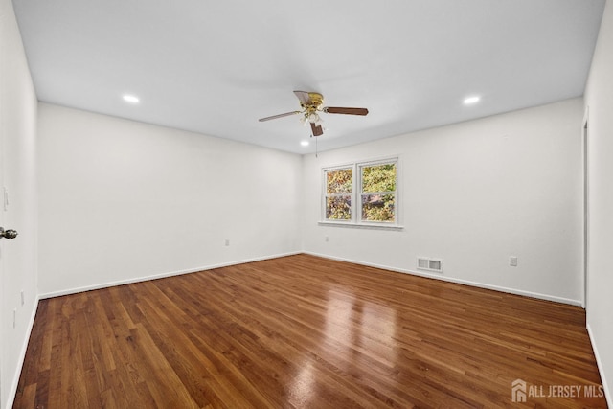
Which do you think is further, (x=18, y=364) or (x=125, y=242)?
(x=125, y=242)

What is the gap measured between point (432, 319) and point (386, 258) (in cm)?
215

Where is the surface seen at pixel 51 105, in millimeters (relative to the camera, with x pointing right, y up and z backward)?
(-3308, 1279, -3252)

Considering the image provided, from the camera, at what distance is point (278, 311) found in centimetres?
280

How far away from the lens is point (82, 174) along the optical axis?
3.44 m

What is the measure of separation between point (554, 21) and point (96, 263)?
5484mm

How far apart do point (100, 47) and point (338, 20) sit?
2014mm

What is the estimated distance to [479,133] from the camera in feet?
12.2

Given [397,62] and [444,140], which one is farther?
[444,140]

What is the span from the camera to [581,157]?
2.97 metres

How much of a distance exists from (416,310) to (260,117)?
3302 millimetres

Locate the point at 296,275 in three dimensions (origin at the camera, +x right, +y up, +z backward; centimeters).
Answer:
(-17, -121, -429)

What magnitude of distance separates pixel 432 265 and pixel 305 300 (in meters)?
2.35

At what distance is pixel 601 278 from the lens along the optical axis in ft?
5.74

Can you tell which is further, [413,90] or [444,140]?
[444,140]

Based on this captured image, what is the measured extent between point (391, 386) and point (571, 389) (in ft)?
3.83

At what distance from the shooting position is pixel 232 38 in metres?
2.01

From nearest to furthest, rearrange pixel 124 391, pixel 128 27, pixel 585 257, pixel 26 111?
pixel 124 391 < pixel 128 27 < pixel 26 111 < pixel 585 257

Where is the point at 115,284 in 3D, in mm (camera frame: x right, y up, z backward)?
(-2791, -1175, -3664)

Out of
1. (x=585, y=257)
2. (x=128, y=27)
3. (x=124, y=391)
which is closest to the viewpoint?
(x=124, y=391)

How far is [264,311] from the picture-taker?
9.18 feet

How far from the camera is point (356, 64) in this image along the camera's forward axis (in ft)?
7.77

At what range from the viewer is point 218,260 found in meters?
4.82
